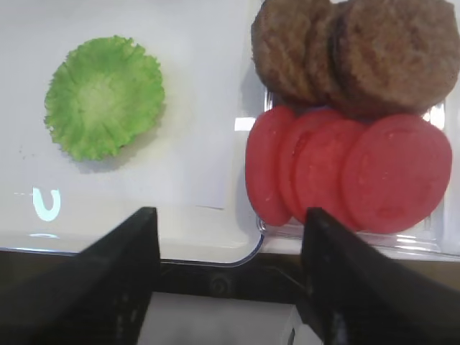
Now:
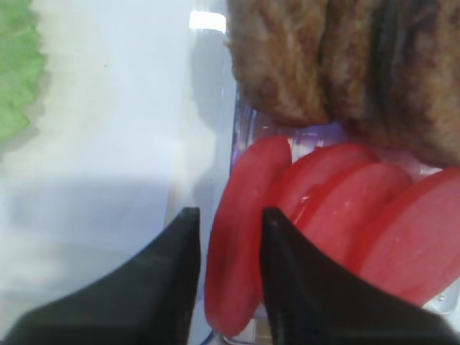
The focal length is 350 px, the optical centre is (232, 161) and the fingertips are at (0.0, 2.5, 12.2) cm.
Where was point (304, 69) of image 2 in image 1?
[294, 69]
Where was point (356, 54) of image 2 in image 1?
[320, 58]
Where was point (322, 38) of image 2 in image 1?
[304, 55]
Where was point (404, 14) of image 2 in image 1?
[334, 33]
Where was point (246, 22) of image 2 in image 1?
[259, 46]
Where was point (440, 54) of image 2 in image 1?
[351, 45]
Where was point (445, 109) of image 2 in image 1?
[361, 70]
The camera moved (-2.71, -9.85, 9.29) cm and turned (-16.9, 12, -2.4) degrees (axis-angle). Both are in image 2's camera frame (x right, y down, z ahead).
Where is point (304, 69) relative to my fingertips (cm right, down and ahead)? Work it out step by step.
Match in image 1: (294, 69)
Lens distortion: small
With the camera's turn undone = (294, 69) rotated by (16.9, -12, 2.4) degrees = (229, -50)
Shift in y = -50 - 69 = -119 px
Pixels from centre = -50 - 161 = -211 px
Depth = (focal length · move down - pixels from centre · move ahead) / shift = (350 · (-9.85) - (-211) · 9.29) / (-119) = (-3447.5 - (-1960.19)) / (-119) = -1487.31 / (-119) = 12.5 cm
Right of the camera = (x - centre x) · depth / focal length = (304 - 232) · 12.5 / 350 = 2.6 cm
Down from the camera = (y - centre y) · depth / focal length = (69 - 161) · 12.5 / 350 = -3.3 cm
From the fingertips = (right, down, depth) - fingertips = (2.6, -3.3, 12.5) - (0.0, 2.5, 12.2) = (2.6, -5.8, 0.3) cm
Would closing now pinch that exact spot? no
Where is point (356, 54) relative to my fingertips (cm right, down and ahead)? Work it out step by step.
Match in image 1: (320, 58)
Lens distortion: small
With the camera's turn undone = (320, 58) rotated by (16.9, -12, 2.4) degrees = (258, -60)
Shift in y = -60 - 54 = -114 px
Pixels from centre = -60 - 161 = -221 px
Depth = (focal length · move down - pixels from centre · move ahead) / shift = (350 · (-9.85) - (-221) · 9.29) / (-114) = (-3447.5 - (-2053.09)) / (-114) = -1394.41 / (-114) = 12.2 cm
Right of the camera = (x - centre x) · depth / focal length = (356 - 232) · 12.2 / 350 = 4.3 cm
Down from the camera = (y - centre y) · depth / focal length = (54 - 161) · 12.2 / 350 = -3.7 cm
From the fingertips = (right, down, depth) - fingertips = (4.3, -3.7, 12.2) - (0.0, 2.5, 12.2) = (4.3, -6.2, 0.0) cm
Would closing now pinch that exact spot? no
